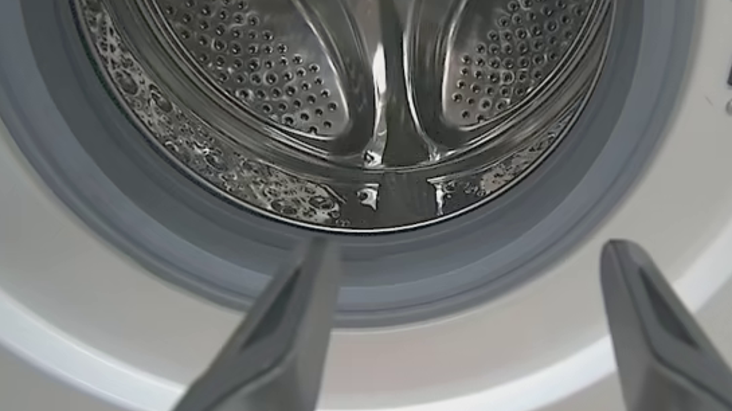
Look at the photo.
Query: In this photo, does the point at (515, 290) lie less than 630 mm from the point the shot was taken from? True or false?
Result: True
Query: distance from camera to the point at (543, 308)? Tell me briefly.
Result: 364 mm, roughly.
Query: Judging from the image, how far is the point at (708, 152) from the point at (333, 81)? Tell me briefly.
Result: ~413 mm
Query: Could you estimate how far the point at (567, 218) is from the camera? Tell me briefly.
Result: About 327 mm from the camera.
Query: Which sits closer to the camera, the point at (44, 74) or the point at (101, 331), in this frame? Tell me briefly.
Result: the point at (44, 74)
Query: Find the distance between the point at (333, 81) and the camera. Answer in a sentence.
Result: It's about 654 mm away.
Query: How far does the point at (708, 152) lie from the point of view of this shot? Tell me briefly.
Result: 304 mm.
